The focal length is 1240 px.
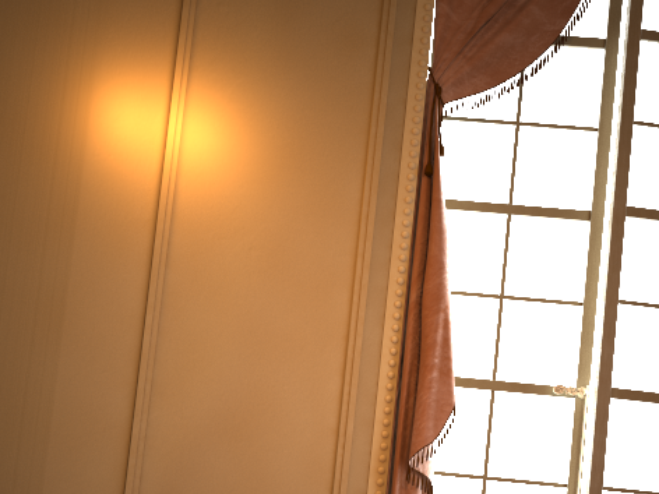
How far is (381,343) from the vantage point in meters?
4.02

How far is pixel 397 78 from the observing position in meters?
4.20

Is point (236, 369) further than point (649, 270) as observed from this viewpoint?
No

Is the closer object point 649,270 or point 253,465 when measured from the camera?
point 253,465

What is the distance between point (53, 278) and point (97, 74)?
0.65 metres

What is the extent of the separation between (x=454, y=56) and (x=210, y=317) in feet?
3.95

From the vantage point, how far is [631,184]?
4240 millimetres

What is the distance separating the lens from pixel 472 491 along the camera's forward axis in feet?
13.6

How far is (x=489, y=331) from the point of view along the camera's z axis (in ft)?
14.0

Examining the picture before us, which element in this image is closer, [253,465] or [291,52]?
[253,465]

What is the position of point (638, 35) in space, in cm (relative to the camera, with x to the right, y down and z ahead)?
(106, -72, 433)

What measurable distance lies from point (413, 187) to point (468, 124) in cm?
44

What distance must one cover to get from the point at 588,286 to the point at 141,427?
1.60m

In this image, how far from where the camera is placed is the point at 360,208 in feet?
13.4

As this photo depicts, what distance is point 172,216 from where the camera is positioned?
3.94 m

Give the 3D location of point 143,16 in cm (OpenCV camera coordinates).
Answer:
(-58, -71, 401)

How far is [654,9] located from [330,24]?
1133 millimetres

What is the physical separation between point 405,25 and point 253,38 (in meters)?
0.52

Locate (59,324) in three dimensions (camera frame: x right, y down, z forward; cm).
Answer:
(-81, 23, 375)

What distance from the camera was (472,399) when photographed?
4.23 m

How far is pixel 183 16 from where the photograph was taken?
159 inches
